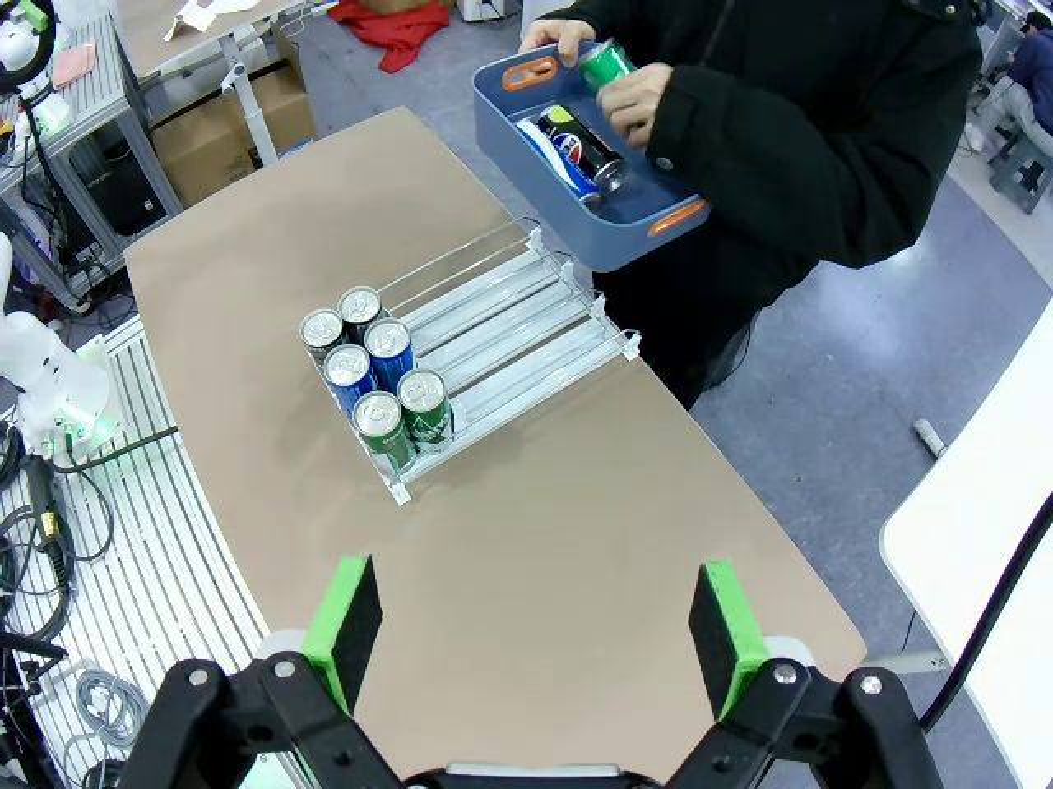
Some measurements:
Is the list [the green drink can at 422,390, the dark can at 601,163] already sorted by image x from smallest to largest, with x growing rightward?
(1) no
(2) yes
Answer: (2) yes
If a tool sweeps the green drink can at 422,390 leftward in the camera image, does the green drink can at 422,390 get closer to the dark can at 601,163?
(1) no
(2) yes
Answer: (1) no
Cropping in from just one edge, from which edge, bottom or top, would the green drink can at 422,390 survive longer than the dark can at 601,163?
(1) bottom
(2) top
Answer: (2) top
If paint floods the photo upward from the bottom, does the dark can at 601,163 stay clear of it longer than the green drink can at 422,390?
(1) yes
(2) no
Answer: (1) yes
